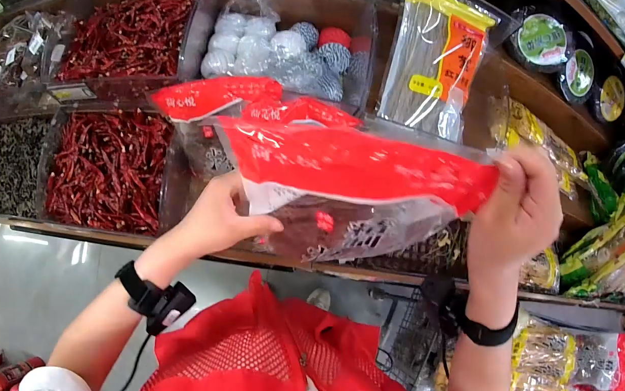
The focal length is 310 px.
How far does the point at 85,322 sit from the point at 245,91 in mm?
389

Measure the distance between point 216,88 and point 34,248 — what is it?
151.5 cm

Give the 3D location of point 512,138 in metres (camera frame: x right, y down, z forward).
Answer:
(0.512, -0.171, 0.677)

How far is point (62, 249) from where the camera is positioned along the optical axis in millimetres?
1157

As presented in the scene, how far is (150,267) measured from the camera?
28.0cm

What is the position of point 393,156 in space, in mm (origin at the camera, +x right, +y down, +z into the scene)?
(50, -25, 187)

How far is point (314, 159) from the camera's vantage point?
0.202 meters

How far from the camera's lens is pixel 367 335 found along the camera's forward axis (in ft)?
1.578

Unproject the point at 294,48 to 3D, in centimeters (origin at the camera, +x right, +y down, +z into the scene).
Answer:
(-2.7, -28.3, 54.8)

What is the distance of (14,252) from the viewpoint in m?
1.125

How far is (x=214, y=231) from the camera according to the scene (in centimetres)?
29.4

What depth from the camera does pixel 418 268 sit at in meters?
0.751

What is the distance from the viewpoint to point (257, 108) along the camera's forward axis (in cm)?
47.6

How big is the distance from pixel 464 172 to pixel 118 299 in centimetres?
32.1

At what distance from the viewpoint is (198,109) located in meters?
0.470

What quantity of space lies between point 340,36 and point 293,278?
1065mm

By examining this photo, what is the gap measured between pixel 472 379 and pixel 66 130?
0.843 m
